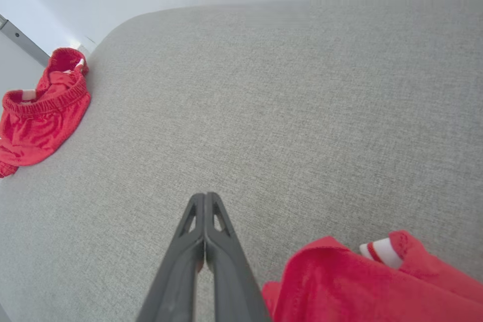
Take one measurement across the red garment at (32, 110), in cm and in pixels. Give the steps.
Physical span: about 8.7 cm
Edge pixels: (15, 90), (61, 143)
Apparent span = sqrt((61 - 15)^2 + (143 - 90)^2) = 70 px
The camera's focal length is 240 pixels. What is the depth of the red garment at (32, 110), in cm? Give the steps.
Depth = focal length * physical span / apparent span = 240 * 8.7 / 70 = 29.8 cm
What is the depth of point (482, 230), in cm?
11.8
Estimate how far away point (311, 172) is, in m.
0.164
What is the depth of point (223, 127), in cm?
21.0
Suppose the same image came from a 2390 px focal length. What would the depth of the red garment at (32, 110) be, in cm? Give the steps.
Depth = focal length * physical span / apparent span = 2390 * 8.7 / 70 = 297.0 cm
